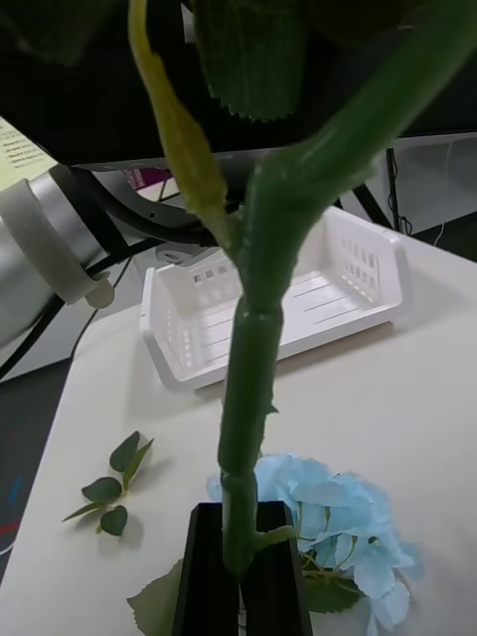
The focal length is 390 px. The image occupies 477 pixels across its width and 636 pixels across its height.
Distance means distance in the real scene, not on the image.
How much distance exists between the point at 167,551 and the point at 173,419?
7.11 inches

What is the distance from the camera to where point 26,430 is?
6.922 ft

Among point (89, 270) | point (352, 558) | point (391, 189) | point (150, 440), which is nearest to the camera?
point (89, 270)

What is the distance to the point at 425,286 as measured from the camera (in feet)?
2.03

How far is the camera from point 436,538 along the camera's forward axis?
0.30 meters

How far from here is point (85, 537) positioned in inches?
15.77

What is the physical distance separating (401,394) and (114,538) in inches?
13.46

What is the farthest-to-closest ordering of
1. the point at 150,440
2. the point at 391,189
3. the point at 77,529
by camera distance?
1. the point at 391,189
2. the point at 150,440
3. the point at 77,529

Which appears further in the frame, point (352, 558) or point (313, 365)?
point (313, 365)

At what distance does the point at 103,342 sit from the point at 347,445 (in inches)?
21.89

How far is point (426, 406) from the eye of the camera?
16.34 inches

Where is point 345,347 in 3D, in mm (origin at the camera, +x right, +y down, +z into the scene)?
(156, 39, 545)

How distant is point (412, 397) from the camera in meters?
0.43

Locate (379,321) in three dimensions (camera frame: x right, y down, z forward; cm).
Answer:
(19.9, 0.3, 53.5)

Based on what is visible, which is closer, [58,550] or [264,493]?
[264,493]

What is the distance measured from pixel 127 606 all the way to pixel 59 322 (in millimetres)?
2281

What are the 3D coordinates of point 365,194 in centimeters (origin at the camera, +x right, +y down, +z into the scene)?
(37.0, -35.2, 109.3)

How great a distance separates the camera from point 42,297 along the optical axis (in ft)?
0.74

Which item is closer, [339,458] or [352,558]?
[352,558]

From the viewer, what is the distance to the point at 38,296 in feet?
0.73

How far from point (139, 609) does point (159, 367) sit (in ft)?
0.89

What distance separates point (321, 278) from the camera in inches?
28.71

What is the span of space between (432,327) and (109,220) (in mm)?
465
